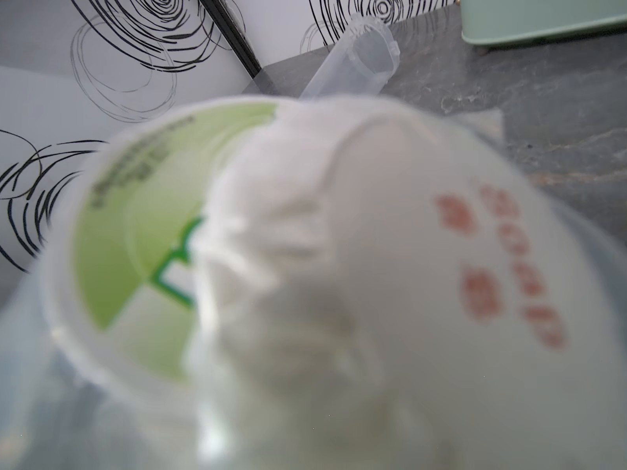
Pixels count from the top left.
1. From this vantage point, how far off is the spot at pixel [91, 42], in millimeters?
about 573 millimeters
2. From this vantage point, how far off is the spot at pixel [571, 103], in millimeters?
about 205 millimeters
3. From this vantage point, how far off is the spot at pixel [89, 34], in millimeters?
about 569 millimeters
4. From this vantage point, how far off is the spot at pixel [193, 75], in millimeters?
about 708 millimeters
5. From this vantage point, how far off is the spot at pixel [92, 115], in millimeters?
about 595 millimeters
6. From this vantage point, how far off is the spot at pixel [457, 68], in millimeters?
about 306 millimeters
